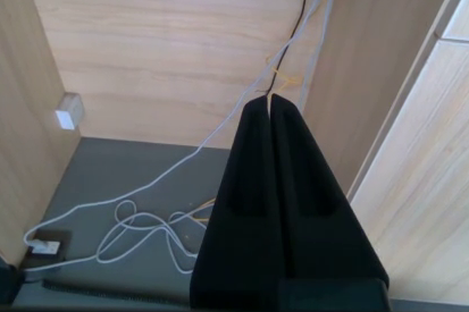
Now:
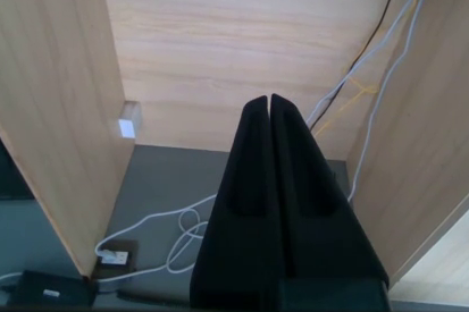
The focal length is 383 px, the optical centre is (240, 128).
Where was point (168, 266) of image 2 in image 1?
[98, 256]
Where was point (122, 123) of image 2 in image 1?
[59, 114]
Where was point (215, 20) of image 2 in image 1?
[140, 11]
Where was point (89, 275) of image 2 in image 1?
[16, 264]
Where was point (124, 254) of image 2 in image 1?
[55, 244]
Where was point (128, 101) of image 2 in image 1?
[68, 93]
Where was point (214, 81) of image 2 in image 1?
[148, 72]
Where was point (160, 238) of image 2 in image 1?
[94, 229]
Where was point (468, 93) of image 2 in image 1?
[358, 80]
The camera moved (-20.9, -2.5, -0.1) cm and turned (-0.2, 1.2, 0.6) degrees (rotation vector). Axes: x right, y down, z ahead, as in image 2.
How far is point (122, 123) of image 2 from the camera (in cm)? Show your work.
Match in image 1: (59, 114)
Lens distortion: small
Corrected for the turn = (59, 114) rotated by (0.2, -1.2, -0.6) degrees = (49, 114)
Disparity in x = 49 − 122 = -73 px
Pixels from centre = 49 − 240 = -191 px
Depth = (focal length × move right − pixels from centre × move ahead) ÷ disparity = (383 × (-20.9) − (-191) × (-0.1)) ÷ (-73) = (-8004.7 − 19.1) ÷ (-73) = -8023.8 ÷ (-73) = 109.9 cm
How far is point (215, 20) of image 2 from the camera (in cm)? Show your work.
Match in image 1: (140, 11)
Lens distortion: small
Corrected for the turn = (140, 11) rotated by (0.2, -1.2, -0.6) degrees = (130, 10)
Disparity in x = 130 − 215 = -85 px
Pixels from centre = 130 − 240 = -110 px
Depth = (focal length × move right − pixels from centre × move ahead) ÷ disparity = (383 × (-20.9) − (-110) × (-0.1)) ÷ (-85) = (-8004.7 − 11) ÷ (-85) = -8015.7 ÷ (-85) = 94.3 cm
